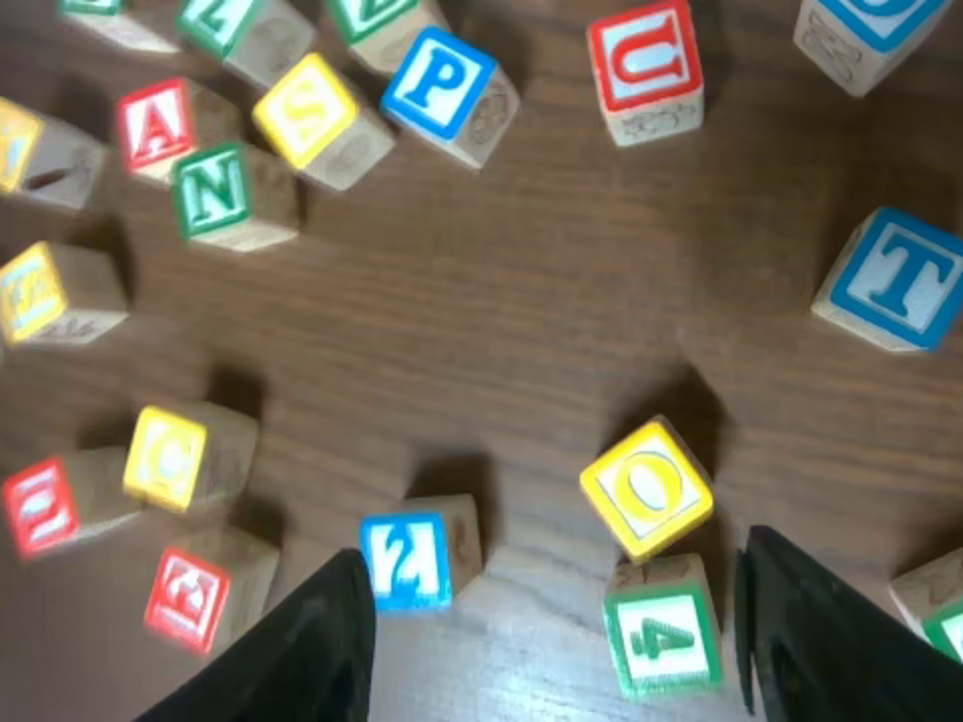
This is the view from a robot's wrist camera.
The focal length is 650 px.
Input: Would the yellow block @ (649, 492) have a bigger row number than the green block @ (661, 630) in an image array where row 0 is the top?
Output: No
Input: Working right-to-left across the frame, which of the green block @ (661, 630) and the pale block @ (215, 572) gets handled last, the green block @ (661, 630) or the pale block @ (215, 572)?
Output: The pale block
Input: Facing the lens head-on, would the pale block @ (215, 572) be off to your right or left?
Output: Right
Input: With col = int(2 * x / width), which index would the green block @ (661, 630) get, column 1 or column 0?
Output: Column 1
